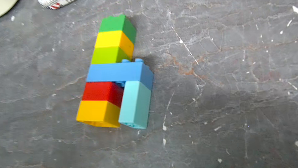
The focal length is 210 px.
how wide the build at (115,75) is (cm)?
6.8 centimetres.
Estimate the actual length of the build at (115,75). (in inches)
4.5 inches.
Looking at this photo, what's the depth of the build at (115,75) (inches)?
8.3 inches.
